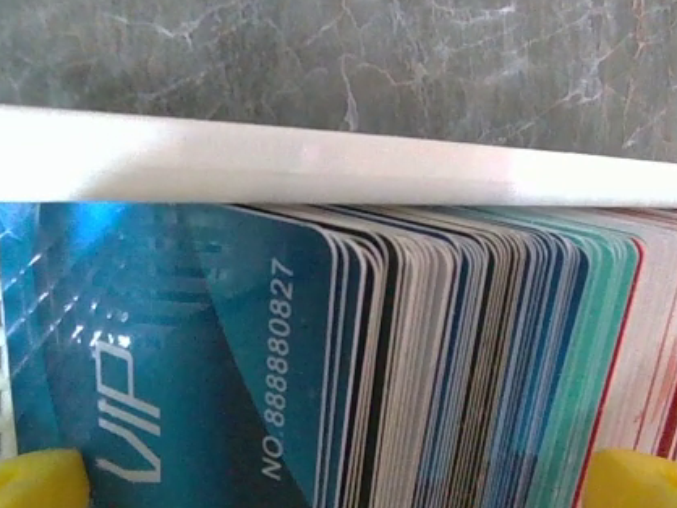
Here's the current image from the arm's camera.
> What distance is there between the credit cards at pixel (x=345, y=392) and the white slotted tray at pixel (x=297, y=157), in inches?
Best guess: 1.0 in.
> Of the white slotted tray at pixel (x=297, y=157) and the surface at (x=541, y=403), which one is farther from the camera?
It would be the surface at (x=541, y=403).
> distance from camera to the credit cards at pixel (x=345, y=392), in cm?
Somewhere near 6.9 cm.
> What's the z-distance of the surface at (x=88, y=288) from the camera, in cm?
Estimated at 8.3 cm.
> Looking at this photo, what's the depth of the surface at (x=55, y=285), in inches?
It's about 3.4 in away.
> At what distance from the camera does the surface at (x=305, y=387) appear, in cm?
Looks like 7.0 cm.
